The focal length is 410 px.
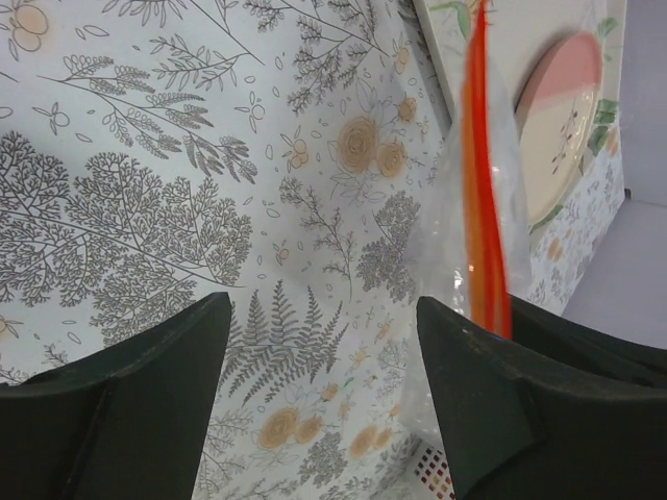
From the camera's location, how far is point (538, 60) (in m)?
0.40

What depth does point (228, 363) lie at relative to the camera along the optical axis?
28.0cm

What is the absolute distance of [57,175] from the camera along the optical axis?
0.18 m

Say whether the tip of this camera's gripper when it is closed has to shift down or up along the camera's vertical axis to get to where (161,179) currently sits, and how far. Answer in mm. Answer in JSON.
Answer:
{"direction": "up", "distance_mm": 56}

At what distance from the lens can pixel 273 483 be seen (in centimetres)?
36.4

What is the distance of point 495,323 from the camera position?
0.679 ft

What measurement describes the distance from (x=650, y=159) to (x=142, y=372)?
3.028 ft

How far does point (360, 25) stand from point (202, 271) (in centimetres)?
18.1

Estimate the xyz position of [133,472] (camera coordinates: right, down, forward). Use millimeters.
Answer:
(-36, 41, 76)

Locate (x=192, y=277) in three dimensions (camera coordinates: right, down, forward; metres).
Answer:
(-0.078, 0.014, 0.239)

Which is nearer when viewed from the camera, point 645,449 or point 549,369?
point 645,449

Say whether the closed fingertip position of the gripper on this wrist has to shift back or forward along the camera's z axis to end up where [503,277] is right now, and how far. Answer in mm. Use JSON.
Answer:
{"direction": "forward", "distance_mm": 57}

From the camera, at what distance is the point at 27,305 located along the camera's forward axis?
187mm

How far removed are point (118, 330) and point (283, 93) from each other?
0.16m

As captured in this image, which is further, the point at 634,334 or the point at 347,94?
the point at 634,334

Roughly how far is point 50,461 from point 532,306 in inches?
8.93

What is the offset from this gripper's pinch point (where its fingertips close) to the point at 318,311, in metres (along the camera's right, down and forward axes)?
(-0.004, 0.028, 0.174)

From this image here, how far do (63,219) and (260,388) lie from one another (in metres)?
0.19

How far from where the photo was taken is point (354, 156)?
0.954 feet

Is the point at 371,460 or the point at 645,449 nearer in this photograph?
the point at 645,449

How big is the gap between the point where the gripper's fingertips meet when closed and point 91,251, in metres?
0.12

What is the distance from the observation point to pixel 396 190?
13.18 inches

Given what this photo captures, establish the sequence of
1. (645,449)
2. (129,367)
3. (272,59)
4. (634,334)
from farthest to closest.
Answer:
(634,334), (272,59), (129,367), (645,449)

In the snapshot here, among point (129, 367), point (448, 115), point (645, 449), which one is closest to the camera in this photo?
point (645, 449)

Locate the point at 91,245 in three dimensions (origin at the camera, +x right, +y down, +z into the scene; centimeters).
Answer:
(-11.3, -0.4, 19.6)

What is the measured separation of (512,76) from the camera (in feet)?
1.23

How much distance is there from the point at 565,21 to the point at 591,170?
1.016ft
